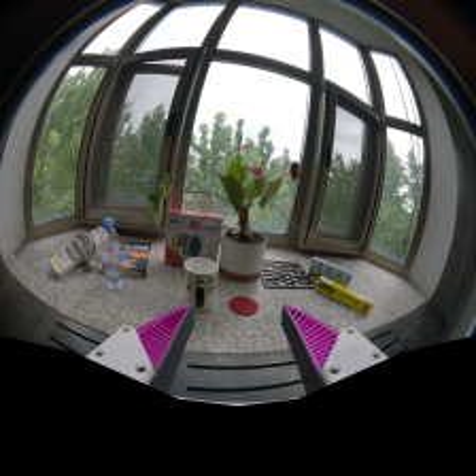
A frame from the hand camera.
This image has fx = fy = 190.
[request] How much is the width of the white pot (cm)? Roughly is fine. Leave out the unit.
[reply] 14
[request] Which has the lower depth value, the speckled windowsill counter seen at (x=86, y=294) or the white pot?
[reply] speckled windowsill counter
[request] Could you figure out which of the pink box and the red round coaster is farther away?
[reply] pink box
